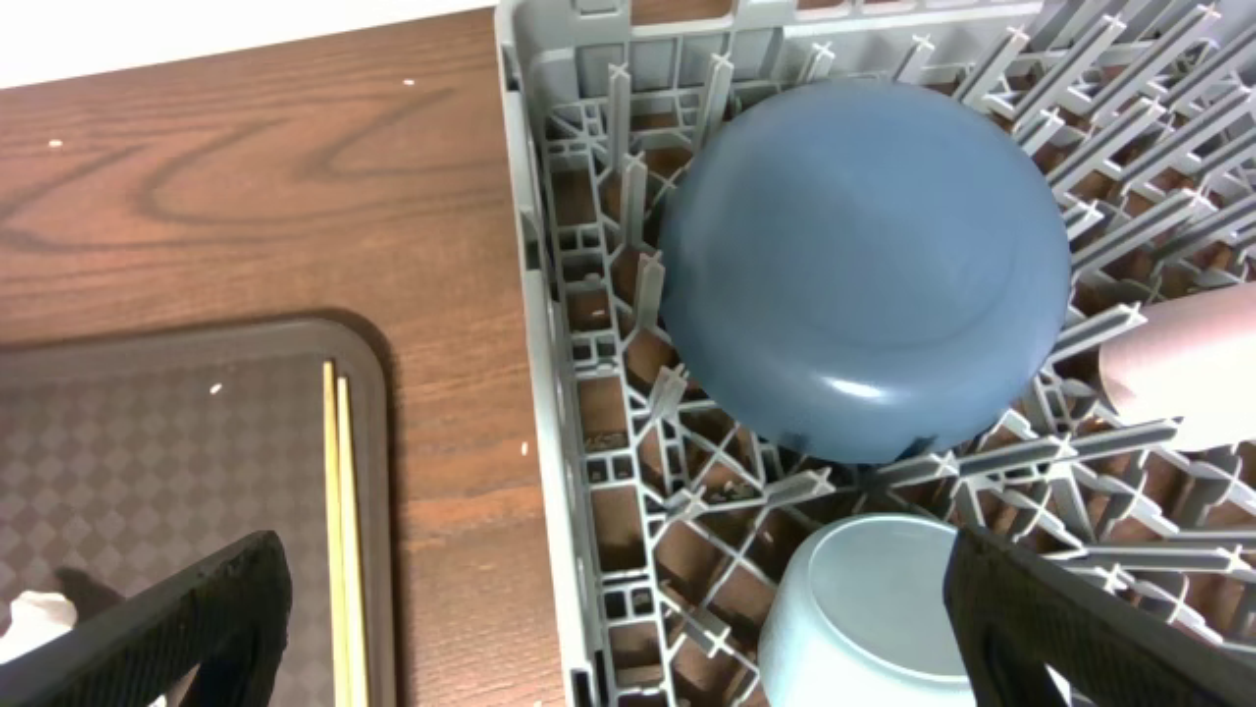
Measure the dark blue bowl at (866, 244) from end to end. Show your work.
Actual size ~ 17.9 cm
Endpoints: (668, 272), (1068, 272)
Apparent size = 1068 - 668 = 400 px
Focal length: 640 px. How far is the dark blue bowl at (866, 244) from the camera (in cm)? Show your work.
Distance = focal length * actual size / apparent size = 640 * 17.9 / 400 = 28.6 cm
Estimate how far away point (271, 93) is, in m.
0.420
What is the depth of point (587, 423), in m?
0.351
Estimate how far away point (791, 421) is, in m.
0.284
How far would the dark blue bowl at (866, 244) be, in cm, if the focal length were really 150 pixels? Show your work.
Distance = focal length * actual size / apparent size = 150 * 17.9 / 400 = 6.7 cm
